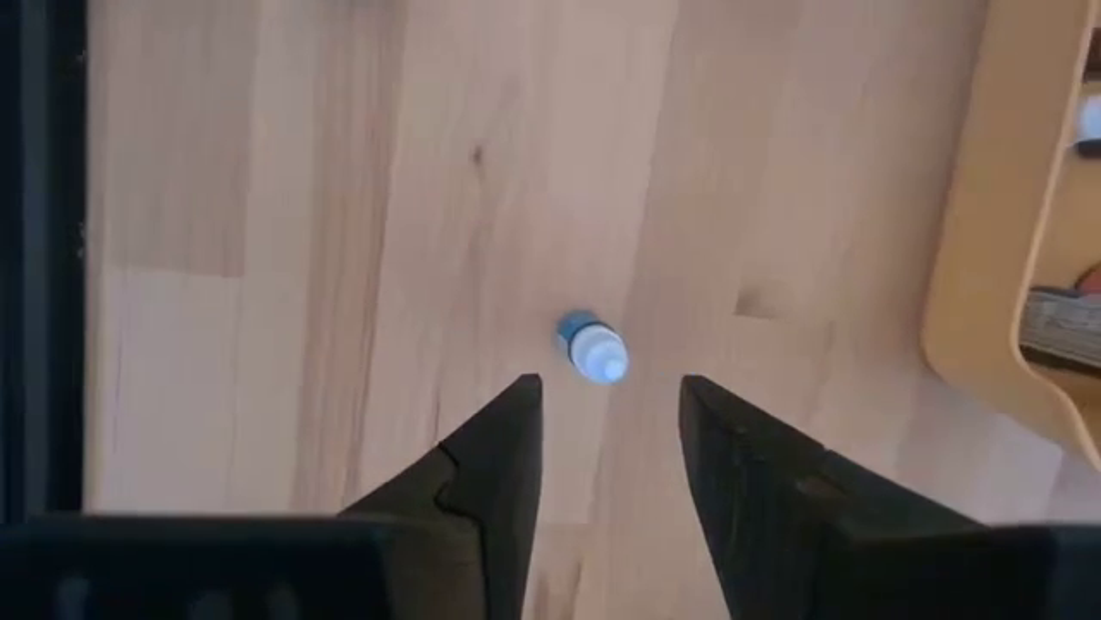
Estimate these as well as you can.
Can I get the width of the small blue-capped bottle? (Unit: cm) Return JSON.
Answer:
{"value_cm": 1.7}
